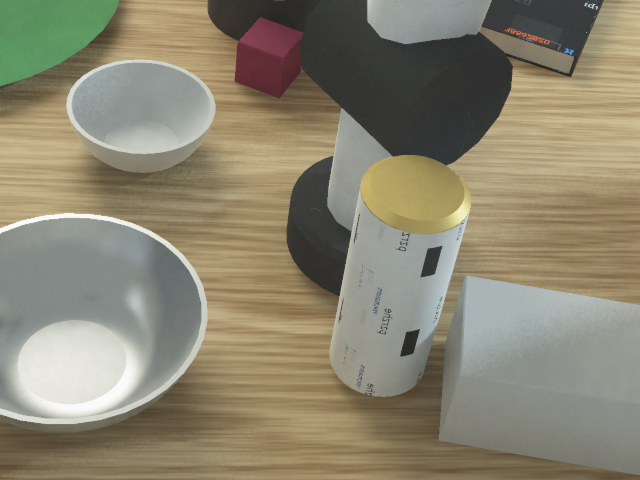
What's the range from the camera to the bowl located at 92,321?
Estimated at 25.1 inches.
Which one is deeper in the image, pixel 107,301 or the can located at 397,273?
Pixel 107,301, I'd say.
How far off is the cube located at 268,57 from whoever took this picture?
I'd estimate 30.6 inches.
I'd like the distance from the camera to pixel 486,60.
22.7 inches or so.
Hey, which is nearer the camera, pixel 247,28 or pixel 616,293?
pixel 616,293
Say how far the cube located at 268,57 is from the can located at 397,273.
About 10.6 inches.
